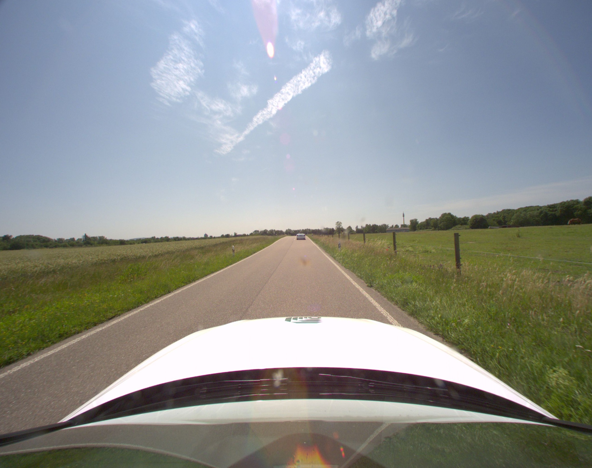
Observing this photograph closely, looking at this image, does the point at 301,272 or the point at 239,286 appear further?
the point at 301,272

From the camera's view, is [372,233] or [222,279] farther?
[372,233]

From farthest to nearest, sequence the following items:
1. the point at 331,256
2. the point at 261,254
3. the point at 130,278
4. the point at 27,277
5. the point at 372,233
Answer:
the point at 372,233 > the point at 261,254 > the point at 331,256 > the point at 27,277 > the point at 130,278

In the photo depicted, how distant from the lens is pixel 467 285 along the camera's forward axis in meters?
4.38

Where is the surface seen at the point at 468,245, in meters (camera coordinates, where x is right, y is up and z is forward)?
(11.68, -0.88, 15.36)

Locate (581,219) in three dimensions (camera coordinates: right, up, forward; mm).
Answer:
(57478, 2692, 45317)

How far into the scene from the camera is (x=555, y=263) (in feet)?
26.1

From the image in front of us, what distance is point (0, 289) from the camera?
6.90 meters

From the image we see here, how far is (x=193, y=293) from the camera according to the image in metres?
6.22

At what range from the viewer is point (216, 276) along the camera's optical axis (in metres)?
8.83

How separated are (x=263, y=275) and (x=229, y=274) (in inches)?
69.8

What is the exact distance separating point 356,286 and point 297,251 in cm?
1169

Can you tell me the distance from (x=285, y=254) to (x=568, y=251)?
1480 centimetres

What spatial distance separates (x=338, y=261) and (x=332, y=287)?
17.8ft

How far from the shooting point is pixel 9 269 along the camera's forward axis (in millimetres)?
9113

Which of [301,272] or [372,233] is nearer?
[301,272]

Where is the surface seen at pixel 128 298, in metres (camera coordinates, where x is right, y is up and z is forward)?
(-4.27, -1.62, 5.51)

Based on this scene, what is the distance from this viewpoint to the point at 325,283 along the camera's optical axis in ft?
21.7

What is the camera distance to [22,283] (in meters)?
7.37

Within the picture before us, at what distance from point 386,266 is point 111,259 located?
1465 cm

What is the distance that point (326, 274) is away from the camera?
314 inches

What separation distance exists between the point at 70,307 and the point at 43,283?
5.43m

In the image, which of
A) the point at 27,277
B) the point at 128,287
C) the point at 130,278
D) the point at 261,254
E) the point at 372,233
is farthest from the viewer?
the point at 372,233
